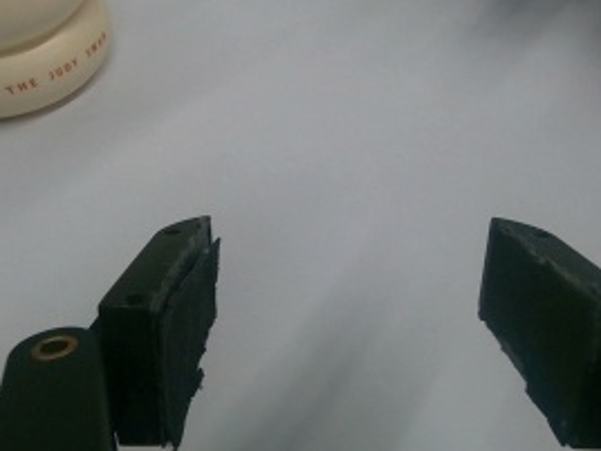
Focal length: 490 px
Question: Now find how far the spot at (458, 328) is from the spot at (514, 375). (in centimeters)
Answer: Estimated: 2.5 centimeters.

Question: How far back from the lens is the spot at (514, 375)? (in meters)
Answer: About 0.175 meters from the camera.

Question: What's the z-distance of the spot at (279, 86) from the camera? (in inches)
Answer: Its depth is about 9.8 inches.

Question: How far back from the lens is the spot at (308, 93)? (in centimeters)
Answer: Around 24.8 centimeters.

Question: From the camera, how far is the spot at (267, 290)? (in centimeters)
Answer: About 18.4 centimeters.

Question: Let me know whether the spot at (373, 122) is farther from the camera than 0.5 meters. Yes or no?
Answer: No

